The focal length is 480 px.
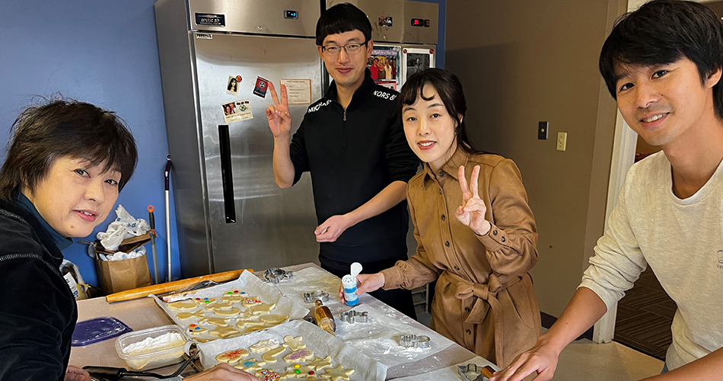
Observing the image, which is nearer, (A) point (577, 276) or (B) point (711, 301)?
(B) point (711, 301)

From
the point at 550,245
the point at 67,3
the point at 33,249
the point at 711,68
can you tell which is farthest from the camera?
the point at 550,245

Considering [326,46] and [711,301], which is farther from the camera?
[326,46]

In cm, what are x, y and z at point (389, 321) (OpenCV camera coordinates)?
(8, 38, 138)

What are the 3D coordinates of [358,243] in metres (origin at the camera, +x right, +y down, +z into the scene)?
(-0.01, 0.21, 1.91)

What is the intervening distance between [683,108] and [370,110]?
116 cm

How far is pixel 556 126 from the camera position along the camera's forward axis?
3.03m

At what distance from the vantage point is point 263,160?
2.72 meters

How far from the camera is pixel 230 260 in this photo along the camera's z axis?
2.71 m

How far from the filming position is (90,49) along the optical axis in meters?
2.72

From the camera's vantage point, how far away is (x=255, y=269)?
280cm

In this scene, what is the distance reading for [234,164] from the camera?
263cm

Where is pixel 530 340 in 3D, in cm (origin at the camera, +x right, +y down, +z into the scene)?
(50, 45, 142)

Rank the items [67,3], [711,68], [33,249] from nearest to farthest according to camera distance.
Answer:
1. [33,249]
2. [711,68]
3. [67,3]

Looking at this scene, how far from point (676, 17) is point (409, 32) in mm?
2300

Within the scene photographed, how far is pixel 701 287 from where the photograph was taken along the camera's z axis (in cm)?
102

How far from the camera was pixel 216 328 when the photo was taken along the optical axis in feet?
4.54

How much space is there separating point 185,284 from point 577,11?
8.52 feet

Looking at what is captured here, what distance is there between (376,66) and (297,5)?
0.63m

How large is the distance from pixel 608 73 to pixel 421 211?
0.72 meters

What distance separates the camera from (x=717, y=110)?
3.21ft

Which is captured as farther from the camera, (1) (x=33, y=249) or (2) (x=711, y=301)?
(2) (x=711, y=301)

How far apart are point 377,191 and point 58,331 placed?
1.28 meters
